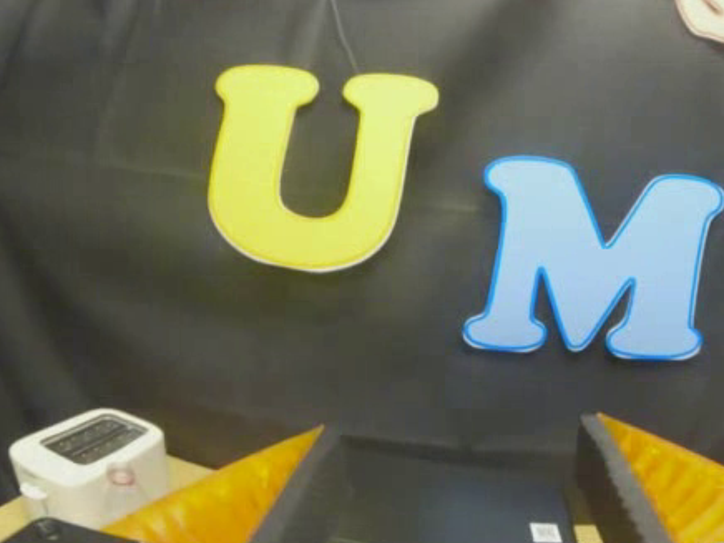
Pixel (273, 4) or pixel (713, 319), farther from camera? pixel (273, 4)
how far between pixel (271, 334) and pixel (273, 4)
Answer in m. Just the number. 0.614
Where along the depth axis is pixel (271, 334), counting from the camera (m)? Just the number. 0.809
How far is pixel (713, 319) to pixel (427, 48) (m)? Just the number. 0.653
What distance is pixel (213, 296) from the camera at (m)? Just the number. 0.820
Can you tell how far pixel (704, 32) is from the camera (m)? Just the number. 0.630
What distance is pixel (487, 211) from the camera at (m)? Just the number. 0.747
